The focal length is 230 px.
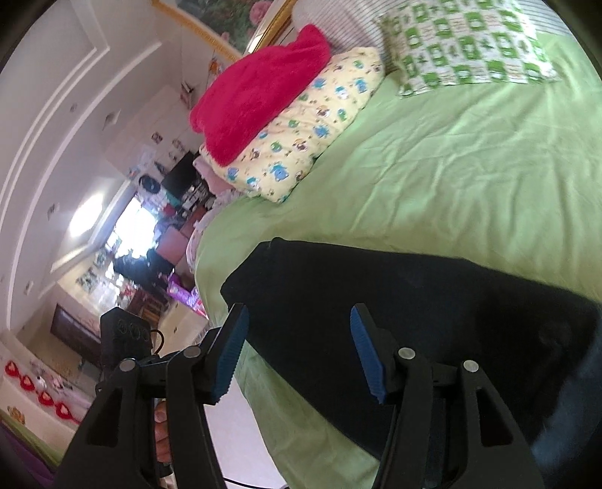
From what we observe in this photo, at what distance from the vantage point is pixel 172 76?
5.541 ft

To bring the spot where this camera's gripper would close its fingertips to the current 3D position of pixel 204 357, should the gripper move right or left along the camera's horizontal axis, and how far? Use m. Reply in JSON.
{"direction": "left", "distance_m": 0.036}

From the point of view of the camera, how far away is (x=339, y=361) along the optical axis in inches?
6.25

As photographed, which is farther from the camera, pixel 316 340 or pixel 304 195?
pixel 304 195

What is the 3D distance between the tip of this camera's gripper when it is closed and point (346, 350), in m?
0.063

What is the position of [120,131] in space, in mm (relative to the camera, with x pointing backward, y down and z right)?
(-1821, -1348, -2062)

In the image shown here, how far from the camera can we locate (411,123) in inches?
12.46

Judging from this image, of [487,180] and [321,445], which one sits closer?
[321,445]

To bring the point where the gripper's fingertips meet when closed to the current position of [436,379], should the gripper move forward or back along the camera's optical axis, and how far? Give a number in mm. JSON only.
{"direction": "back", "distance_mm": 66}

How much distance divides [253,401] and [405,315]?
18.9 centimetres

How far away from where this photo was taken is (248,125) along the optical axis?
439 millimetres

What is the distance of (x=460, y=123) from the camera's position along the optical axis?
9.04 inches

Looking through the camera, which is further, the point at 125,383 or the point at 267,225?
the point at 267,225

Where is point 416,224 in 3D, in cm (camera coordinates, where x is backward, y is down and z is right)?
(-21.5, -2.4, 12.0)

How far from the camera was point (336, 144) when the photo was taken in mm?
463

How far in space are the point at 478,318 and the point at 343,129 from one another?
48.1 centimetres

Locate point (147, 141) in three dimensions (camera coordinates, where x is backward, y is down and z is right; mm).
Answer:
(-2041, -1233, -1756)

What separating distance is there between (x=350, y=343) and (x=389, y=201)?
0.585ft

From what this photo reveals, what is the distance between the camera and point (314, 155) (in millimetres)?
472

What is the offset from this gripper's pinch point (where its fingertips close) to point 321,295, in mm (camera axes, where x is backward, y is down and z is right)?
(-81, 7, 19)

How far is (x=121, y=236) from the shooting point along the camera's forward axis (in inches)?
138.63

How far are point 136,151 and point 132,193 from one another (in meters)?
1.743

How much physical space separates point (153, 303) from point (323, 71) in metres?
4.366

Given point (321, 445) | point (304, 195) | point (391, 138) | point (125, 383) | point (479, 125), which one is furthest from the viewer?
point (304, 195)

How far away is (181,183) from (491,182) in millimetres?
2708

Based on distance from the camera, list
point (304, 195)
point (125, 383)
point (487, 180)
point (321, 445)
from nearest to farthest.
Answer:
point (125, 383) < point (321, 445) < point (487, 180) < point (304, 195)

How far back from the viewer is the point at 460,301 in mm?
128
